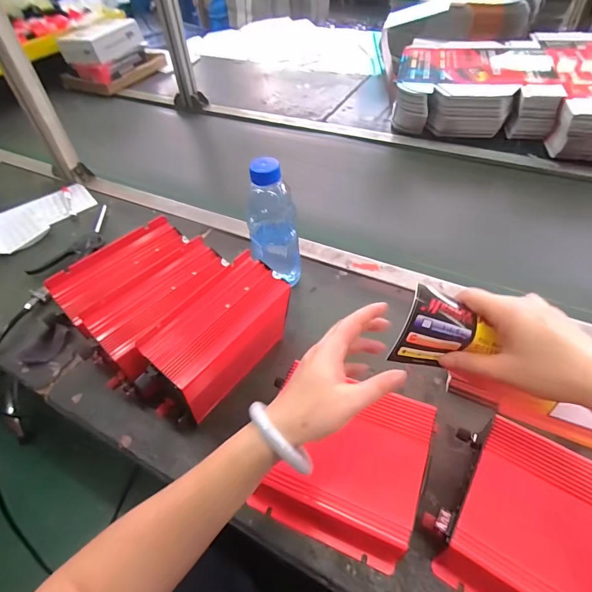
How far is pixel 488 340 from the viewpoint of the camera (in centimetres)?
33.1

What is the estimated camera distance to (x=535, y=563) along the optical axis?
0.321m

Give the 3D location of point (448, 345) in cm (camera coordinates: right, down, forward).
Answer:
(13.9, 4.5, 34.2)

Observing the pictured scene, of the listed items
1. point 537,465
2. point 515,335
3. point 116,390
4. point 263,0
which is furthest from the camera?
point 263,0

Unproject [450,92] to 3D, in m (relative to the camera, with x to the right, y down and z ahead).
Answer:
(0.331, -0.436, 0.803)

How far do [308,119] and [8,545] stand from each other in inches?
62.00

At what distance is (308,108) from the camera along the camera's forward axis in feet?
3.409

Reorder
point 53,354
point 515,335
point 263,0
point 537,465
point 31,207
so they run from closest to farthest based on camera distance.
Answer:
point 515,335 → point 537,465 → point 53,354 → point 31,207 → point 263,0

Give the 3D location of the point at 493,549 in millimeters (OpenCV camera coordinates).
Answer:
(173, 222, 328)

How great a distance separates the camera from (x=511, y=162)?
0.798m

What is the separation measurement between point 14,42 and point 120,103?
53.6 cm

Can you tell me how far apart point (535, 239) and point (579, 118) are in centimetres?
24.9

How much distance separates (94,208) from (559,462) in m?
0.854

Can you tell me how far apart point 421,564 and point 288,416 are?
0.727ft

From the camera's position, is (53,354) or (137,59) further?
(137,59)

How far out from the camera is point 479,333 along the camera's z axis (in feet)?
1.093

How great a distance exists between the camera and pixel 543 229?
827 mm

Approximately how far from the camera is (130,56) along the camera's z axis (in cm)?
120.6

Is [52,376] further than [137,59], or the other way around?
[137,59]

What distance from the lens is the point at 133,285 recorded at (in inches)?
17.12

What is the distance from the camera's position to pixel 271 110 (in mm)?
1047

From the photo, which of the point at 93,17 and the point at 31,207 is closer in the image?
the point at 31,207

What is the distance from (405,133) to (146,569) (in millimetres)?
939
